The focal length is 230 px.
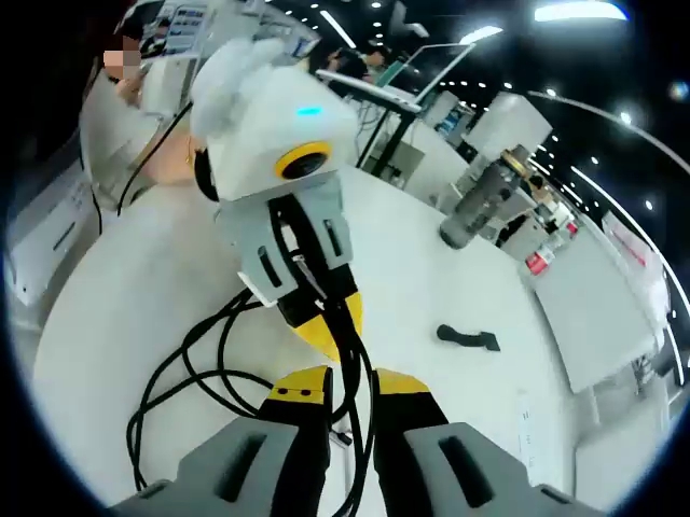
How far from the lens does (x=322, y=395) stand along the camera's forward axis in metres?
0.08

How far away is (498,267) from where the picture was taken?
0.49m

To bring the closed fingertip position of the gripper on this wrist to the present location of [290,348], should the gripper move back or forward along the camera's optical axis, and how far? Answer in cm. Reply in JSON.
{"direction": "forward", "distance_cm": 5.0}

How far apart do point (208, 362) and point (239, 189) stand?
0.449 ft

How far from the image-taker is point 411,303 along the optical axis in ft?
0.91

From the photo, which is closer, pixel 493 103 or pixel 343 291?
pixel 343 291

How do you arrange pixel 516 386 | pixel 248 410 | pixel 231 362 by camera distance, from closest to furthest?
pixel 248 410 → pixel 231 362 → pixel 516 386

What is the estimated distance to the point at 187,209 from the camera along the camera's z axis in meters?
0.22

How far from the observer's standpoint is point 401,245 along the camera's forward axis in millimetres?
357

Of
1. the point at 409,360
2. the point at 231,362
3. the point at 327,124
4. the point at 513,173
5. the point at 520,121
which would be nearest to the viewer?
the point at 327,124

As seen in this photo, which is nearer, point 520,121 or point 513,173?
point 513,173

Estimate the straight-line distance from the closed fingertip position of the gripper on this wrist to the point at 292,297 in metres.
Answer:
0.06

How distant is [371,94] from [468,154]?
428.2cm

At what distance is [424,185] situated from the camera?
1.82 meters

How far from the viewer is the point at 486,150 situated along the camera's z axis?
3.30 m

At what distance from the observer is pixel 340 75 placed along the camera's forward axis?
394 millimetres

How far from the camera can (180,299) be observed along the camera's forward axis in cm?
15.5

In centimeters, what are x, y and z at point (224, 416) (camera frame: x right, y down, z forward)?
(-9.5, 11.4, 11.5)

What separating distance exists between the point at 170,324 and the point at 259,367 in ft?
0.28

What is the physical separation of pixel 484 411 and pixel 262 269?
11.20 inches

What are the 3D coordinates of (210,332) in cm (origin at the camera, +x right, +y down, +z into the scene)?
(-12.0, 6.1, 15.3)

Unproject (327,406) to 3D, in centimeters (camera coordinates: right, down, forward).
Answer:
(-1.1, 5.6, 7.3)

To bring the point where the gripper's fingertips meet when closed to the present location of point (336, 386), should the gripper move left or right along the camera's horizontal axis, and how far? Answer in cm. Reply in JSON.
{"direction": "left", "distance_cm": 2.8}

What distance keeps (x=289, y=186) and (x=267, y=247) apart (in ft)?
0.13

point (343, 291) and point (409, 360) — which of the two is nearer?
point (343, 291)

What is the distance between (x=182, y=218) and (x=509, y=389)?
486mm

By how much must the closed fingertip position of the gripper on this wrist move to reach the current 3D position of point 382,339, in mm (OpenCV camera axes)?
(15, 28, 95)
